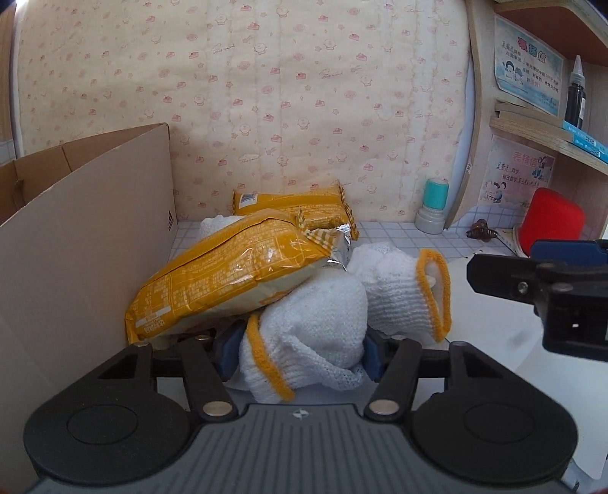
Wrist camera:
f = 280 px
Input: I'm about to grab the white knit glove located at (311, 334). How wide is it, in centimeters? Just the number.
Output: 5.5
Input: Guess how far the yellow snack bag located at (228, 277) is from the lens. Give it in centimeters. Just the number.
Output: 12.5
Input: What's the depth to the white knit glove located at (311, 334), in centimeters? Just the number.
Output: 11.3
